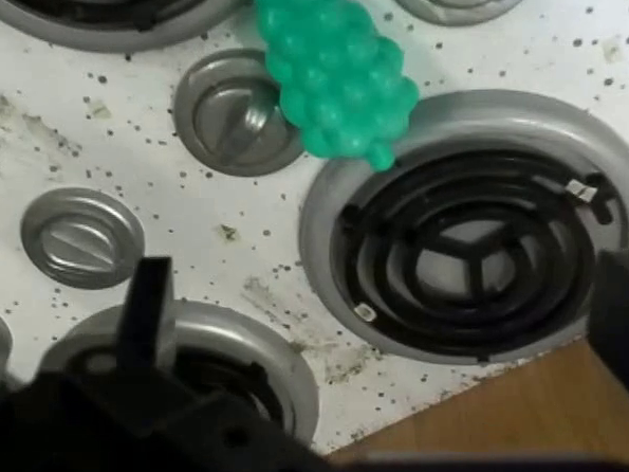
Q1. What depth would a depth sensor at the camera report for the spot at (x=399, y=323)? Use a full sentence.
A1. From where the picture was taken, the spot at (x=399, y=323) is about 32.6 centimetres away.

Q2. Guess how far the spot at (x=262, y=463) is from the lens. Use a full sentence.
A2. The distance between the lens and the spot at (x=262, y=463) is 8.7 centimetres.

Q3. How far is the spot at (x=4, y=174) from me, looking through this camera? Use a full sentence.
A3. The z-distance from the camera to the spot at (x=4, y=174) is 30.5 centimetres.

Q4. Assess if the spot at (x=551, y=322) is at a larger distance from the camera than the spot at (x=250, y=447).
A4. Yep.

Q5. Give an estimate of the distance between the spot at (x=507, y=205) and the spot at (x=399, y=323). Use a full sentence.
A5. The vector from the spot at (x=507, y=205) to the spot at (x=399, y=323) has a length of 6.9 centimetres.

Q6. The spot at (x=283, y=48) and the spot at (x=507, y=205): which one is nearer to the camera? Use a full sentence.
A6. In this photo, of the spot at (x=283, y=48) and the spot at (x=507, y=205), the one closer to the camera is the spot at (x=283, y=48).

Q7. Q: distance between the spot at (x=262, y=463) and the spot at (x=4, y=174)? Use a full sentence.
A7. The straight-line distance between the spot at (x=262, y=463) and the spot at (x=4, y=174) is 25.4 centimetres.

